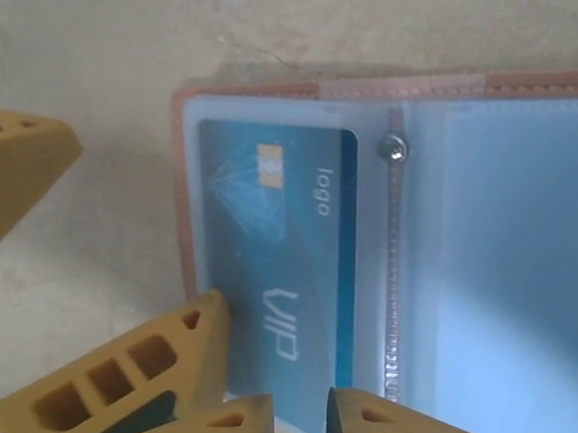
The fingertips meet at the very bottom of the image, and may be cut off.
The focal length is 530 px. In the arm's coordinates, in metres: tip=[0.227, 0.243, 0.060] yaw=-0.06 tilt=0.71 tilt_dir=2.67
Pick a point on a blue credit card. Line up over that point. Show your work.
Blue credit card: pixel (278, 180)
Where the gripper would land: (422, 333)
Error right in the picture ≈ -0.037 m
Error up in the picture ≈ 0.036 m
Picture right, in the arm's axes = (cos(yaw), sin(yaw)) = (cos(-0.06), sin(-0.06)) = (0.998, -0.060)
Picture up, in the arm's axes = (-sin(yaw), cos(yaw)) = (0.060, 0.998)
Move = error right * picture right + error up * picture up = -0.037 * (0.998, -0.060) + 0.036 * (0.060, 0.998) = (-0.035, 0.038) m
Goal = tip + move = (0.227, 0.243) + (-0.035, 0.038) = (0.192, 0.281) m
Length of the move = sqrt((-0.035)^2 + 0.038^2) = 0.052 m
Lined up to begin with (within 0.02 m)? 0.052 >= 0.02, so no
